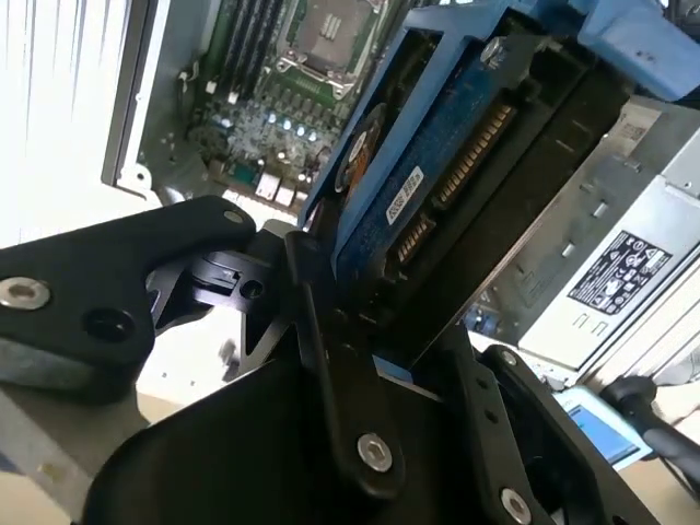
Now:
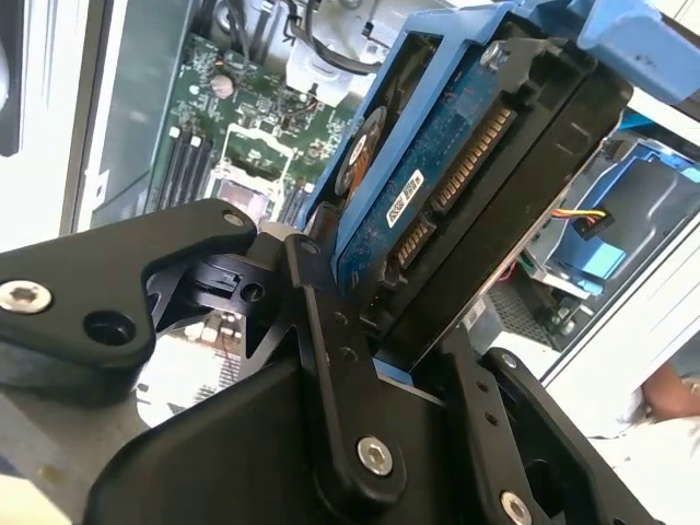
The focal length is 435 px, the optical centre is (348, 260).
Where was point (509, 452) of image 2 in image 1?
on the gripper
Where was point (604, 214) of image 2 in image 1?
out of view
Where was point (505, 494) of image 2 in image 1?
on the gripper
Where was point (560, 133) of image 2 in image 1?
moved
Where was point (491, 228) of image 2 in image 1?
moved
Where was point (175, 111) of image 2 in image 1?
out of view
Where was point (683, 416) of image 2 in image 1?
out of view
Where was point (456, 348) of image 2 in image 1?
on the gripper
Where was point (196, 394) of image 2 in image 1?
hidden
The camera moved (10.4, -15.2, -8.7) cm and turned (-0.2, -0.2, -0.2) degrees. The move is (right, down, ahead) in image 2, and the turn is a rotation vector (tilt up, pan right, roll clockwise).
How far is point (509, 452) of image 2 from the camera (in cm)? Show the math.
Match in image 1: it moves with the camera, so can't triangulate
Depth by eye ≈ 8.2 cm
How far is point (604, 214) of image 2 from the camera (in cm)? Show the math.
Match in image 1: out of view, so can't triangulate
Depth by eye ≈ 28.9 cm
